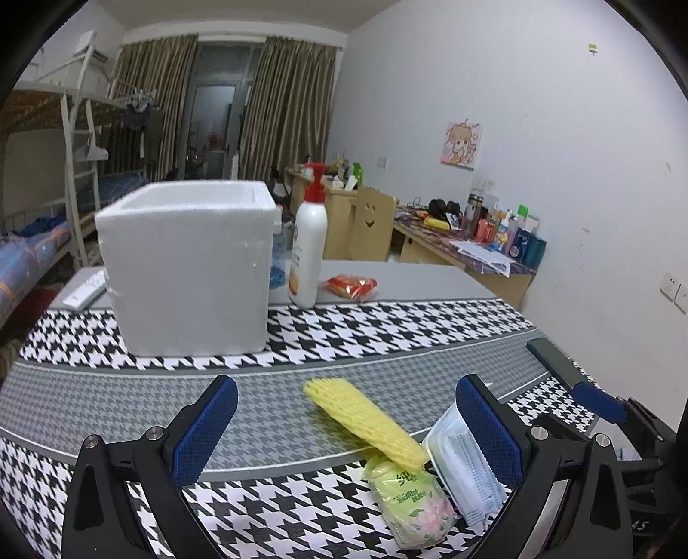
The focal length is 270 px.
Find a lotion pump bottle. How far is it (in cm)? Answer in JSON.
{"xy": [308, 241], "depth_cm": 33.5}
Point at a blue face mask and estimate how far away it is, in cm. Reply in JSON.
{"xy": [465, 465], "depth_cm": 16.2}
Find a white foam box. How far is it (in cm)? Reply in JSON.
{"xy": [189, 267], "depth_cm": 20.3}
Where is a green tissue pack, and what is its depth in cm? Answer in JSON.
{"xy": [409, 503], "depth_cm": 14.2}
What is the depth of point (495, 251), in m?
1.051
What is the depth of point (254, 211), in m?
0.202
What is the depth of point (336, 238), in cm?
192.8
